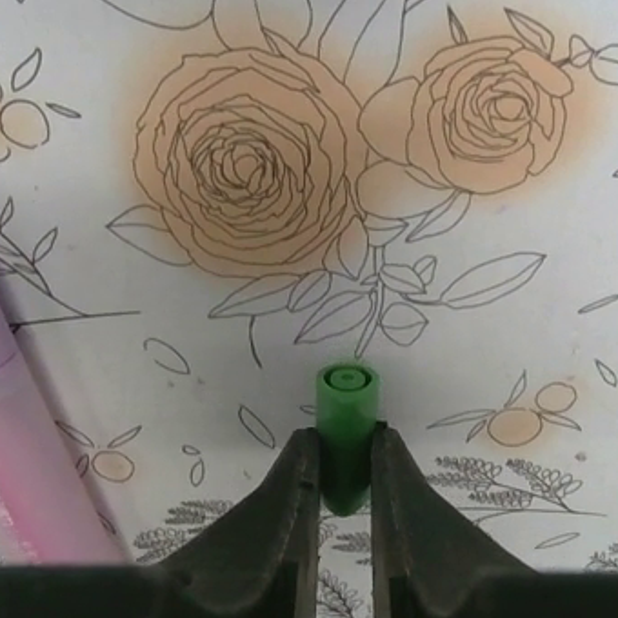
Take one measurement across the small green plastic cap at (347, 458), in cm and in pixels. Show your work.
Physical size: about 3.2 cm
Edges: (347, 364), (347, 515)
Size in pixels = 515 - 364 = 151 px
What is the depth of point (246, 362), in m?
0.145
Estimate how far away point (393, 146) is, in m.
0.121
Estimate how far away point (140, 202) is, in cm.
12.6
